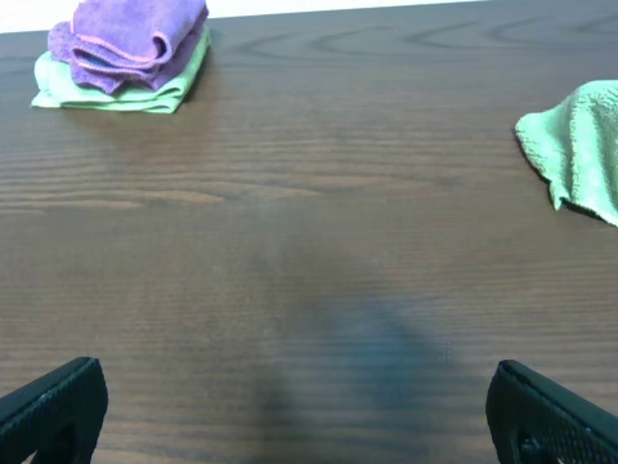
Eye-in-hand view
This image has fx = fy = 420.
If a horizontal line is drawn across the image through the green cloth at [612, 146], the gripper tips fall below it.
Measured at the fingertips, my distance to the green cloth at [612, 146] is 29.3 cm.
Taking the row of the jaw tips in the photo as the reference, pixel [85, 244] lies above it.
